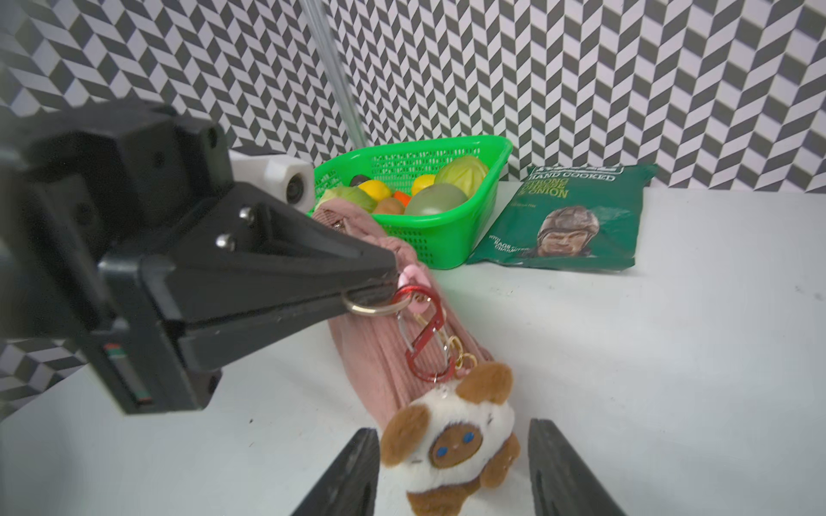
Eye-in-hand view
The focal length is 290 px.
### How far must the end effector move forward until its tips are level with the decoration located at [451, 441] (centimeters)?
2.5 centimeters

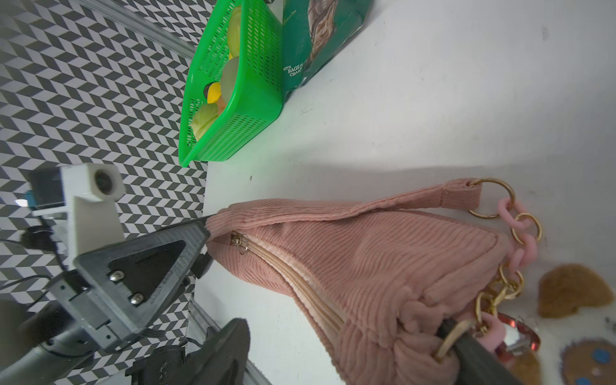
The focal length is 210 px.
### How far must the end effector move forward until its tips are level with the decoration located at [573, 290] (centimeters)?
3.0 centimeters

